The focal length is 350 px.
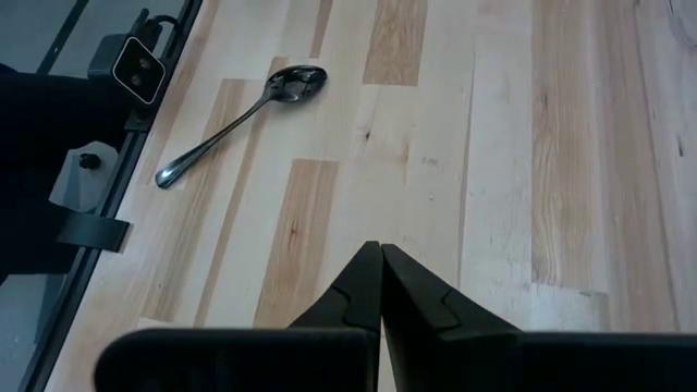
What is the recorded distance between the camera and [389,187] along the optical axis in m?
0.261

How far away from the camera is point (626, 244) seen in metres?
0.223

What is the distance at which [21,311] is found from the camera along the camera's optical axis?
1.072 m

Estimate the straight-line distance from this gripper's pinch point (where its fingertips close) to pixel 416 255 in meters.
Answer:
0.137

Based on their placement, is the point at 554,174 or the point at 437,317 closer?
the point at 437,317

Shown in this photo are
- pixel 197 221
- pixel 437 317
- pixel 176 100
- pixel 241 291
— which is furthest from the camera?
pixel 176 100

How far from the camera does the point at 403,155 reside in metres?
0.268

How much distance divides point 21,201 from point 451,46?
2.564 feet

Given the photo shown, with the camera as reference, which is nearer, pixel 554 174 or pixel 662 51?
pixel 554 174

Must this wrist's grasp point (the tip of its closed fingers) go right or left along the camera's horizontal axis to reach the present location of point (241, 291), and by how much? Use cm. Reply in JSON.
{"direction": "left", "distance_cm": 8.7}

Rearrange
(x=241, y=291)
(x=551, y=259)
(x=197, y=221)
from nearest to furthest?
(x=551, y=259) → (x=241, y=291) → (x=197, y=221)

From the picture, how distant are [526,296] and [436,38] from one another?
0.717 ft

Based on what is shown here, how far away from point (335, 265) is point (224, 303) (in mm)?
83

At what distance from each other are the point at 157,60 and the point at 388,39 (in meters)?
0.206

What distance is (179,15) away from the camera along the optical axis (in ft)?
1.216

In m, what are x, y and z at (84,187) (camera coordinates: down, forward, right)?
(-0.039, 1.242, -0.938)

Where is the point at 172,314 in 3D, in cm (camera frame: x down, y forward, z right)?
(8.3, 25.2, -12.6)

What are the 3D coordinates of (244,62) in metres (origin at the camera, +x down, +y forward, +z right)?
(-0.126, 0.326, -0.097)

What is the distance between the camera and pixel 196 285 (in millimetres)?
256

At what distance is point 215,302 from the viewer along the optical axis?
0.250m

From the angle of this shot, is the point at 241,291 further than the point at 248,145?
No

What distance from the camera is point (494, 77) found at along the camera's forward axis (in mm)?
280

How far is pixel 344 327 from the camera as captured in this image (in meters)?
0.058

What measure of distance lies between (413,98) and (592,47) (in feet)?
0.480

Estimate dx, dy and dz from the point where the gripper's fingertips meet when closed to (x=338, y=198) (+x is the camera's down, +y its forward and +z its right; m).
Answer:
(-0.019, 0.155, -0.019)

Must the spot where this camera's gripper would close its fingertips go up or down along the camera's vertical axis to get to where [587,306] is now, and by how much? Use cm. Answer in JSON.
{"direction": "down", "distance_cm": 4.7}

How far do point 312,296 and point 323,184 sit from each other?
8.3 centimetres
